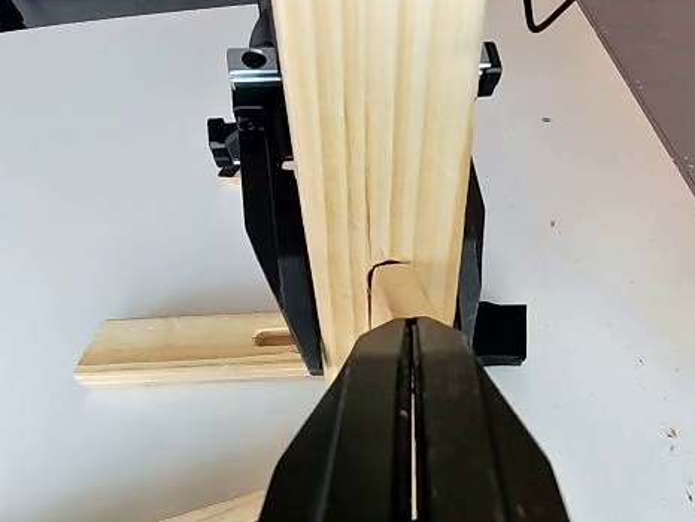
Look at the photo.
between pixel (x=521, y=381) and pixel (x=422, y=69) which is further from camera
pixel (x=521, y=381)
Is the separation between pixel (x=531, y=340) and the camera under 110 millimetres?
no
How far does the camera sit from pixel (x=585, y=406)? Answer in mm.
205 millimetres
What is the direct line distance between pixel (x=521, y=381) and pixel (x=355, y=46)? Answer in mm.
181 millimetres
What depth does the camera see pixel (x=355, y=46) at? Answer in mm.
96 millimetres
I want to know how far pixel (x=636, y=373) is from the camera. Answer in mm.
213 millimetres
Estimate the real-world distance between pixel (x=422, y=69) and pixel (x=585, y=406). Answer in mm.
184 millimetres
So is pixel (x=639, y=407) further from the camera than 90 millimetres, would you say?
yes
